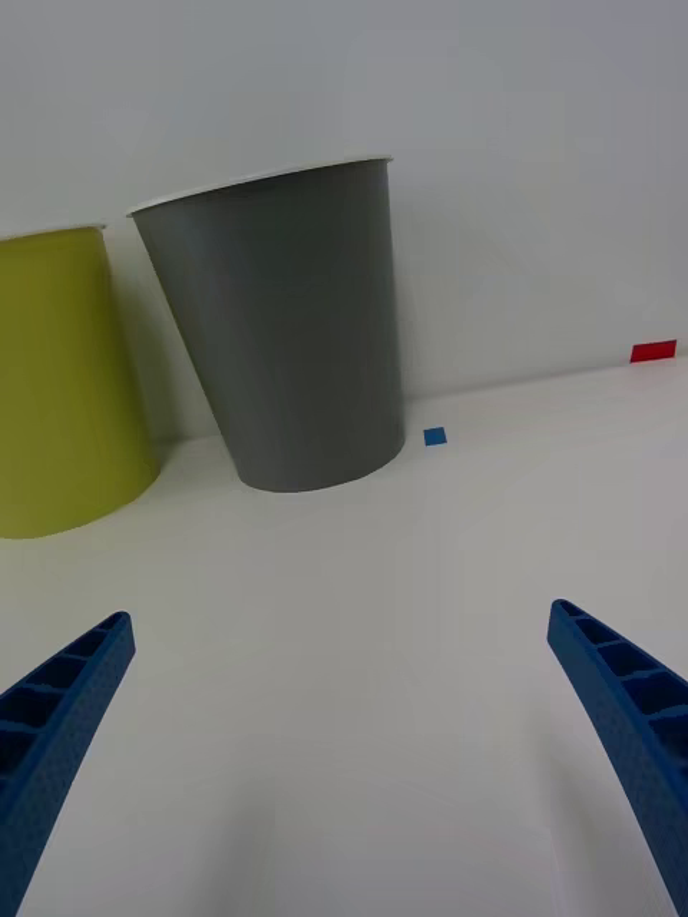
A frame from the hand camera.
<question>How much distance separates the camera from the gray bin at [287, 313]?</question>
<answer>15.4 inches</answer>
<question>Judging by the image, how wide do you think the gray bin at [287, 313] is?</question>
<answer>6.5 inches</answer>
